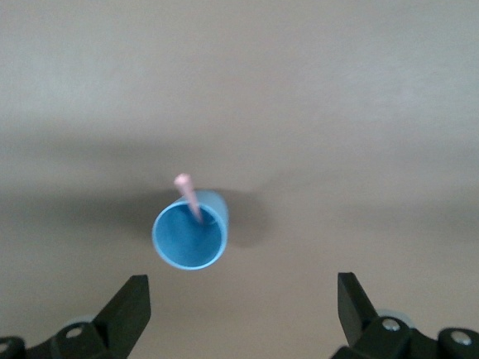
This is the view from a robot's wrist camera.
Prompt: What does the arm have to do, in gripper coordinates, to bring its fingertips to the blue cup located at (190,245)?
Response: left: 83 mm, down: 73 mm and forward: 234 mm

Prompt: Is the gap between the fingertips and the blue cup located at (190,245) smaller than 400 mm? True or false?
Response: true

